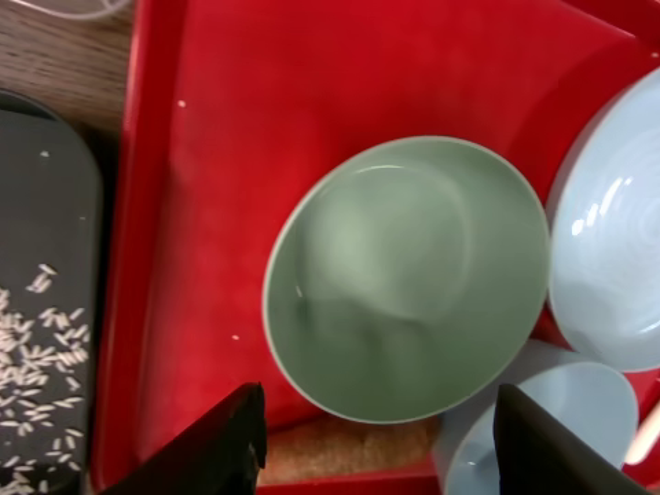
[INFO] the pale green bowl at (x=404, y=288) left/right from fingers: 11 mm to the right
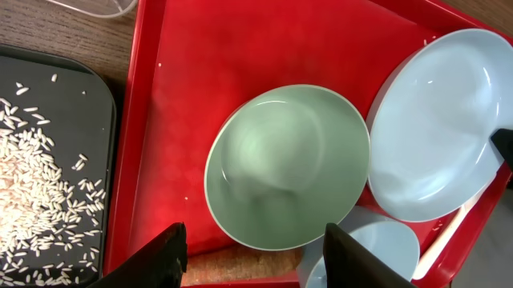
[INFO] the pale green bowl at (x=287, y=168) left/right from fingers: 26 mm to the right
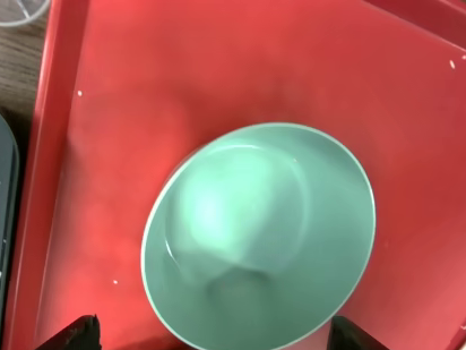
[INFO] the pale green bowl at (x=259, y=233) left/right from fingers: 26 mm to the right
